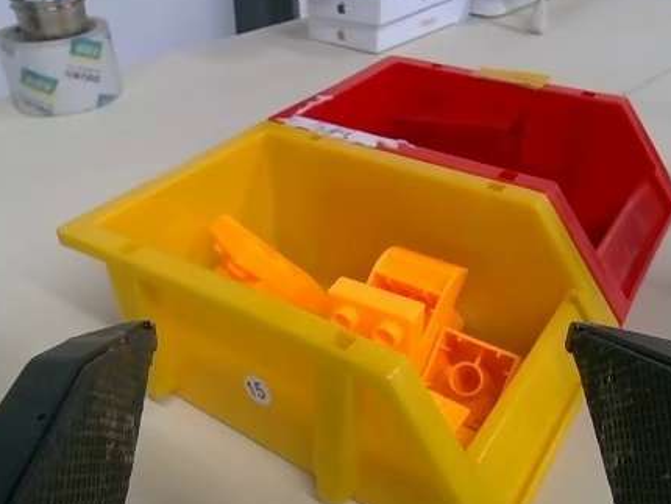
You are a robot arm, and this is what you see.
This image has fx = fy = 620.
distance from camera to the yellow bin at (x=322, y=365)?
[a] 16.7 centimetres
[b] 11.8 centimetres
[a]
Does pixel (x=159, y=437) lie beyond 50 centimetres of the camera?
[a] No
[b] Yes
[a]
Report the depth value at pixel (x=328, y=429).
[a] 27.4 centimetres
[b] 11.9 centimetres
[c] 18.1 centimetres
[c]
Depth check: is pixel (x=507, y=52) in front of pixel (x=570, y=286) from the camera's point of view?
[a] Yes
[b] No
[b]
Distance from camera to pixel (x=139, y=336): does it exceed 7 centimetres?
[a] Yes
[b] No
[a]
